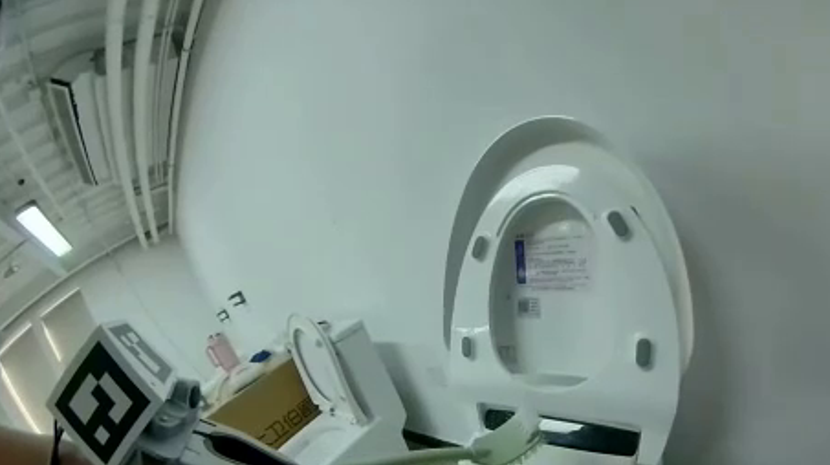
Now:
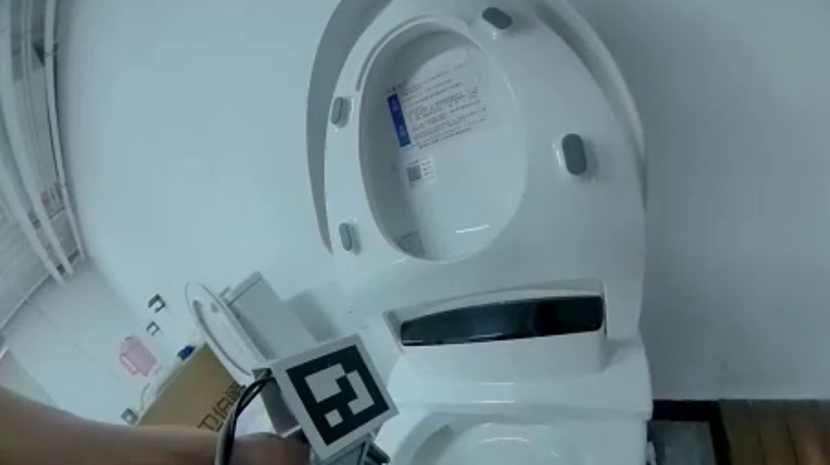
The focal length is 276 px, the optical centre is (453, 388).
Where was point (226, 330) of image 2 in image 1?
[324, 365]
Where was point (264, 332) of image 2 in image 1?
[357, 374]
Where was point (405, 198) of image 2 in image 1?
[512, 322]
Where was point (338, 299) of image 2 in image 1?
[422, 358]
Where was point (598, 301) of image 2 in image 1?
[636, 437]
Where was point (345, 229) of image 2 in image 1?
[467, 342]
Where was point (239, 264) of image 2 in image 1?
[337, 301]
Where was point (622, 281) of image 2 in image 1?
[653, 431]
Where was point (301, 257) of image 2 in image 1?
[399, 316]
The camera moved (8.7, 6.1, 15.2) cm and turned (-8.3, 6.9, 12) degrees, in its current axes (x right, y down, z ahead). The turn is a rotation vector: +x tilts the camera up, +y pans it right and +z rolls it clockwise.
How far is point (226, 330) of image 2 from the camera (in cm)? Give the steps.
Match in image 1: (324, 365)
Lens distortion: too large to triangulate
Depth ≈ 64.5 cm
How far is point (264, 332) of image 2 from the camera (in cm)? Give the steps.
Match in image 1: (357, 374)
Lens distortion: too large to triangulate
Depth ≈ 69.0 cm
